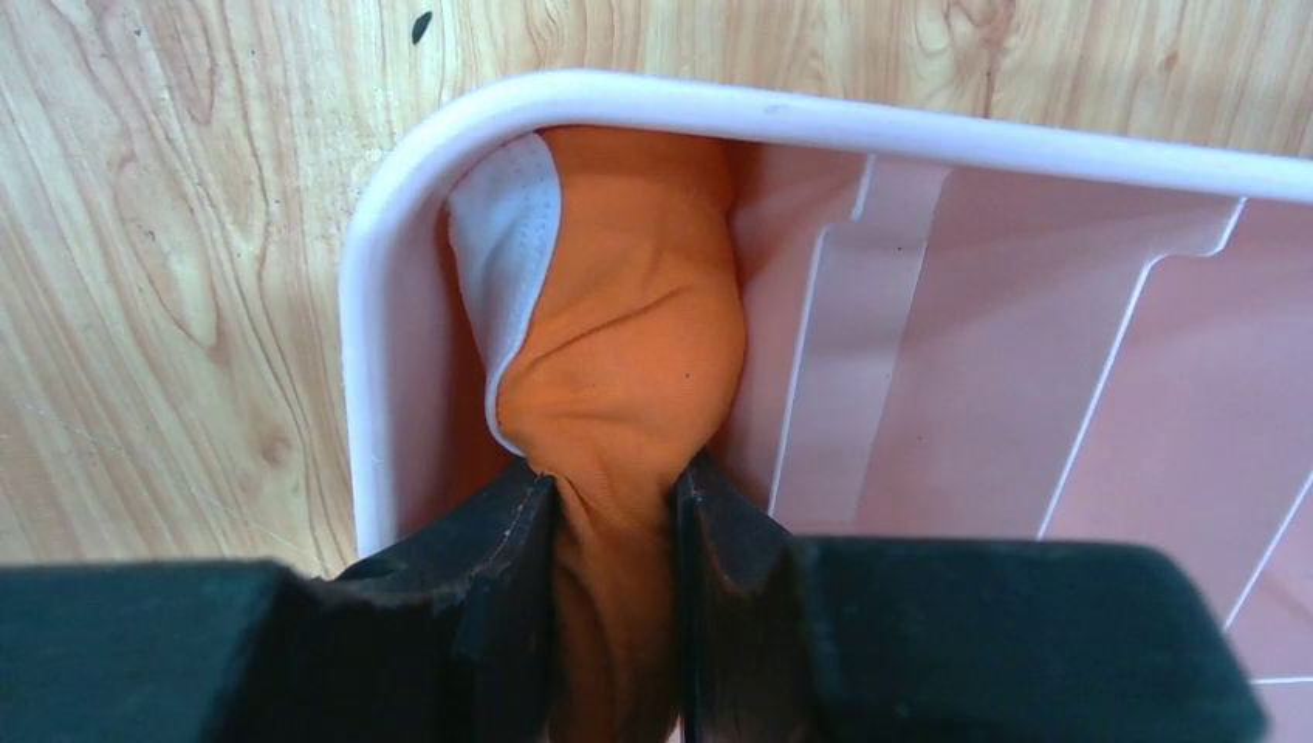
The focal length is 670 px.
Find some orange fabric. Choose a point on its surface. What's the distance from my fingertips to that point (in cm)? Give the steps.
Where the fingertips would meet: at (623, 448), depth ≈ 14.9 cm
Orange fabric: at (621, 375), depth ≈ 11.6 cm
Forward = object depth − fingertip depth = 11.6 − 14.9 = -3.3 cm
Right of the fingertips ≈ 0.1 cm
Down from the fingertips ≈ -1.7 cm
Distance = √(forward² + right² + down²) = √((-3.3)² + 0.1² + (-1.7)²) = 3.7 cm
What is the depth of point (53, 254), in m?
0.147
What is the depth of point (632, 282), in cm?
11.9
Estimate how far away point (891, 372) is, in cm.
19.0
